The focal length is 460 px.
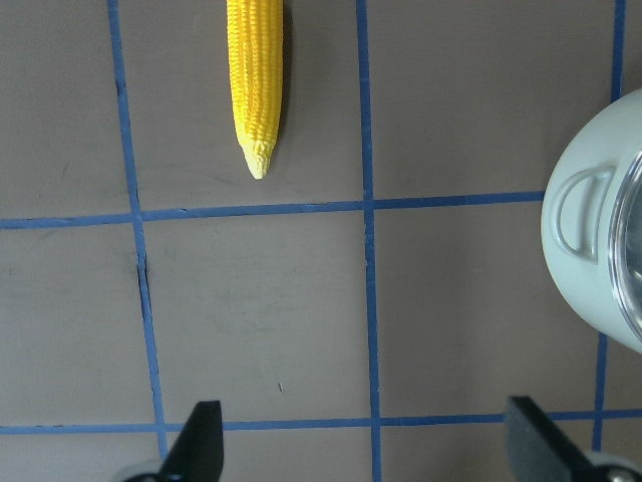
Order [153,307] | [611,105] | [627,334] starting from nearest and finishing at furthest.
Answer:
[627,334] < [611,105] < [153,307]

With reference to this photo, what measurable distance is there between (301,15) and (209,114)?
0.428 feet

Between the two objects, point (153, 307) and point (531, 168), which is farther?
point (153, 307)

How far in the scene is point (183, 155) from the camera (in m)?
0.468

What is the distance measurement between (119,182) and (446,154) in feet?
1.086

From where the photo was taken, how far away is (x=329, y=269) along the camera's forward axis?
480 millimetres

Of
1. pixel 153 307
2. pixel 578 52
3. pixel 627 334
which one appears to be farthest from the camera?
pixel 153 307

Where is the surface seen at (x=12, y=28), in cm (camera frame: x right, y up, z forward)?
(-30.8, 20.8, 45.3)

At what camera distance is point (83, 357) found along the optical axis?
507mm

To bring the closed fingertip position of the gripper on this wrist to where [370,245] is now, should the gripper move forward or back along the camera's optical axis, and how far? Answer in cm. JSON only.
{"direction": "forward", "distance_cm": 31.4}

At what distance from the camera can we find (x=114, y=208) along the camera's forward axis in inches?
18.85

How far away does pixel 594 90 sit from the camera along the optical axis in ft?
1.448

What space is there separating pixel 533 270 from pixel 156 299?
1.287 ft

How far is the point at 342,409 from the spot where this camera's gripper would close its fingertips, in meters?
0.367

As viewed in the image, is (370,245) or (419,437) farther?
(419,437)

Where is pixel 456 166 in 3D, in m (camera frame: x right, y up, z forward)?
(0.130, 0.073, 0.458)

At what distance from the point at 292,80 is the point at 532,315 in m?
0.340

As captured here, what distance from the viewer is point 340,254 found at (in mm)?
477

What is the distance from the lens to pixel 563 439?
118mm

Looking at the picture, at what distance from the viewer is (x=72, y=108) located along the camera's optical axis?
46.4 centimetres

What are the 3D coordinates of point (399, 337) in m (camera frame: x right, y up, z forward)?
(0.078, -0.103, 0.489)

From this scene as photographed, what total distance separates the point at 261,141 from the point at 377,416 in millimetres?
315

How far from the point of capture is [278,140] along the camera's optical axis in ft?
1.518

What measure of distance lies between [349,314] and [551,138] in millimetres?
265

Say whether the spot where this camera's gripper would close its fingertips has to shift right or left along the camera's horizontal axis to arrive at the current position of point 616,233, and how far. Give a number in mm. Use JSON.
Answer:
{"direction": "right", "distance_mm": 197}

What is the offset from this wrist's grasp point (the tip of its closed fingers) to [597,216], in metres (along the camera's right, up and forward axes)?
(0.190, 0.076, 0.183)
